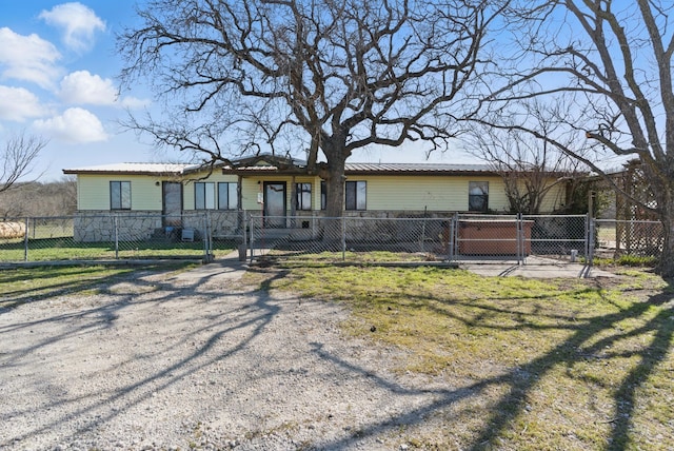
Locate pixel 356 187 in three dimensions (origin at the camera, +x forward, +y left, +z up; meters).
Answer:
(17.50, -0.90, 1.78)

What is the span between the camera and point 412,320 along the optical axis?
16.3ft

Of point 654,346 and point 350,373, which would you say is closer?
point 350,373

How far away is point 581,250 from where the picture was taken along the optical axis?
566 inches

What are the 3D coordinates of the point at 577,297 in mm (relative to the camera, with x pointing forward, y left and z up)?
(6367, -4055, -1216)

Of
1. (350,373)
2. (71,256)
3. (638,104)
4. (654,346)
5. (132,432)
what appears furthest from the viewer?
(71,256)

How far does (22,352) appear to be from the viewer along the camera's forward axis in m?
3.94

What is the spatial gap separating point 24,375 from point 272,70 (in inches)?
335

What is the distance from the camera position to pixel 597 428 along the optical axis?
2541mm

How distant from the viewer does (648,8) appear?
26.4ft

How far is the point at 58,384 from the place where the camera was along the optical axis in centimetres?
320

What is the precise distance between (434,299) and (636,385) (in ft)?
10.2

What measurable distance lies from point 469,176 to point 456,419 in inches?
629

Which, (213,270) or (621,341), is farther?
(213,270)

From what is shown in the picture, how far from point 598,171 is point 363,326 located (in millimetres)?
7747

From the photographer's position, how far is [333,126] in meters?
12.6

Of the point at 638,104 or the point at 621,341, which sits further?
the point at 638,104

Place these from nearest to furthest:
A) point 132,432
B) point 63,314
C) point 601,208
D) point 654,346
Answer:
point 132,432, point 654,346, point 63,314, point 601,208

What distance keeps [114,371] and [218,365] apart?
0.92 m

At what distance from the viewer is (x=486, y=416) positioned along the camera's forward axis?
8.73ft

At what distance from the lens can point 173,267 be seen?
30.8 feet

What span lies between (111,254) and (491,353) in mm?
11864

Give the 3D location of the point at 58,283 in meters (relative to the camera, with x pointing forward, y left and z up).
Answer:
(7.41, 5.46, -1.15)
